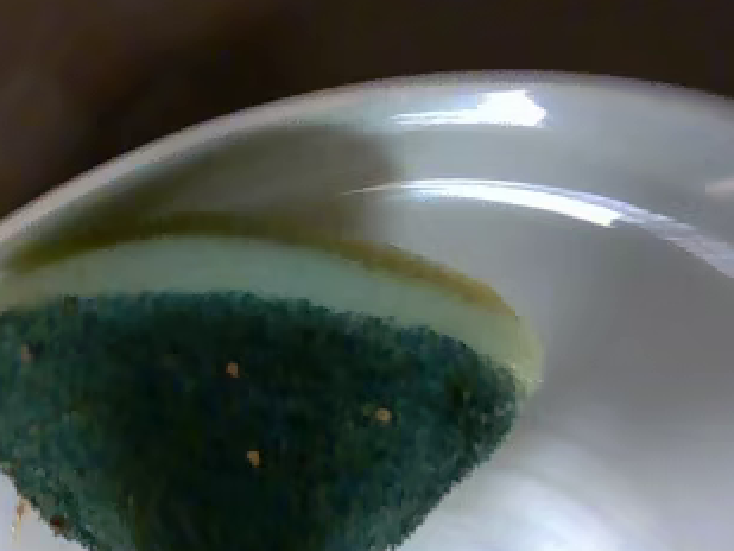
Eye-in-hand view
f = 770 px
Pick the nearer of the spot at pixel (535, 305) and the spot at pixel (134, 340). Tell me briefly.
The closer one is the spot at pixel (134, 340).
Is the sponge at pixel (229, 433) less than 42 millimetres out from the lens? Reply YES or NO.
NO.
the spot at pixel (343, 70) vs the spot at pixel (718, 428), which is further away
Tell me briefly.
That would be the spot at pixel (718, 428).
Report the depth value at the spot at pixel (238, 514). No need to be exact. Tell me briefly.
Depth: 71 millimetres.
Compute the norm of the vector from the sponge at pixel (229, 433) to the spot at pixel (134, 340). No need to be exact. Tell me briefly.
Around 13 millimetres.
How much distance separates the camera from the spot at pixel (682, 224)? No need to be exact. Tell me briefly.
Maybe 115 millimetres.
